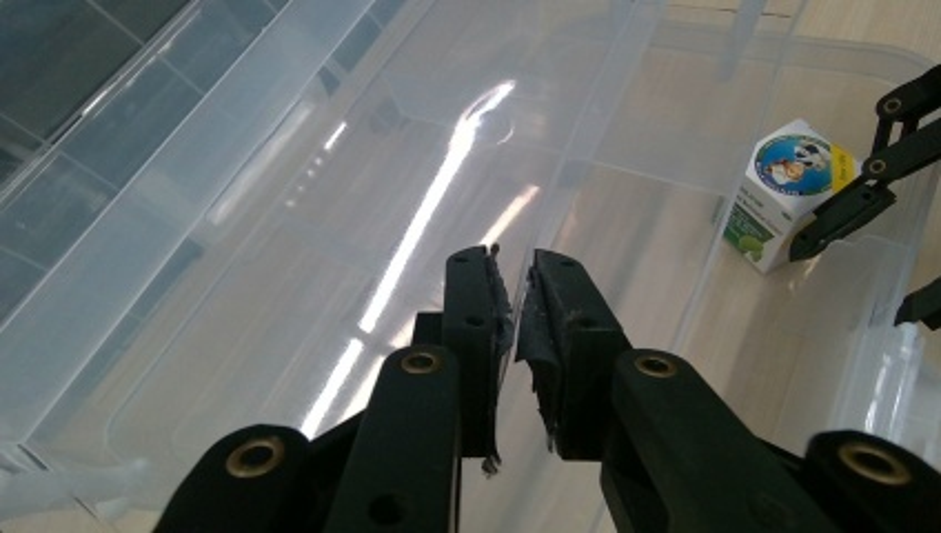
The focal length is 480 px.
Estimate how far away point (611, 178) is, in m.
0.346
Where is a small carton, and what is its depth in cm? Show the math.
Position in the image: (802, 167)
Edges: (735, 246), (825, 139)
Apparent size = sqrt((825 - 735)^2 + (246 - 139)^2) = 140 px
Real size: about 7.2 cm
Depth = focal length * real size / apparent size = 480 * 7.2 / 140 = 24.7 cm
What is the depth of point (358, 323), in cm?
34.4
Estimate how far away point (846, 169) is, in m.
0.234
